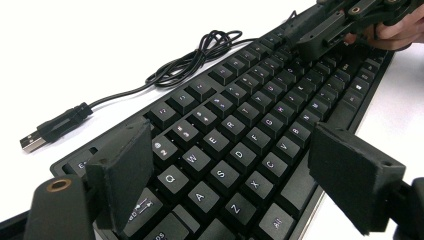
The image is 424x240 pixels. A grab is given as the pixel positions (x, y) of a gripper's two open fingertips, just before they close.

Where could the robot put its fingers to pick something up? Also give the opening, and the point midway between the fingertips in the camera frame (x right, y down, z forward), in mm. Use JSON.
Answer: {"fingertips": [[159, 66], [191, 90]], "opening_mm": 44, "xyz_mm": [-35, -39, 202]}

